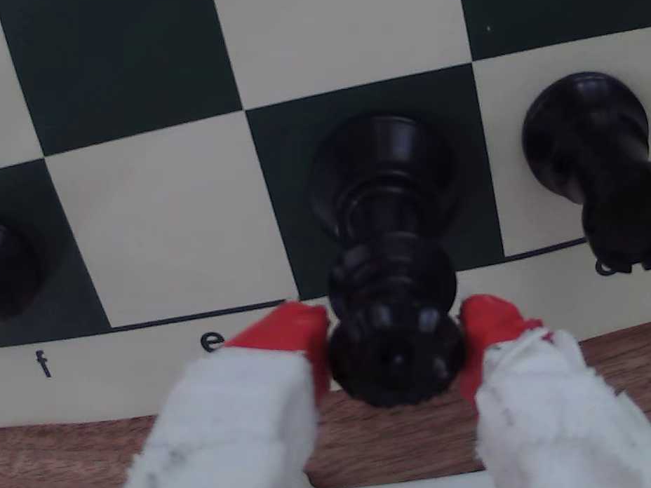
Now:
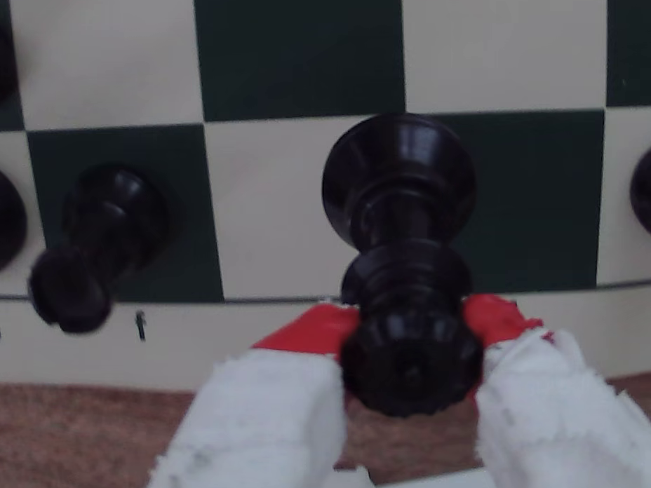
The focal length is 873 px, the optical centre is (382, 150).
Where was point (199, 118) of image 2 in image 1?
[39, 154]
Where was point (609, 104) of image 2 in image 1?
[477, 56]
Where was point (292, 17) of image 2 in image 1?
[103, 31]
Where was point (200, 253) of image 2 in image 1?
[79, 287]
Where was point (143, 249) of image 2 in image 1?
[14, 297]
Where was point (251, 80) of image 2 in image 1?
[79, 104]
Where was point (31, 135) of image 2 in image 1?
out of view
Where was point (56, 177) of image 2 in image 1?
out of view
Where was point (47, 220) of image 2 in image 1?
out of view
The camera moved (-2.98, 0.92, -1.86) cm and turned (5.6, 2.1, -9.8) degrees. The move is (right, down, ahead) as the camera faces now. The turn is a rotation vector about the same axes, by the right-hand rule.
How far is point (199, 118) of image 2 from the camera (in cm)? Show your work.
Same point in image 1: (39, 154)
Lens distortion: too large to triangulate
Estimated depth ~ 15.2 cm
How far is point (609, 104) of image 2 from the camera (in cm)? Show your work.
Same point in image 1: (477, 56)
Lens distortion: too large to triangulate
Estimated depth ~ 15.2 cm
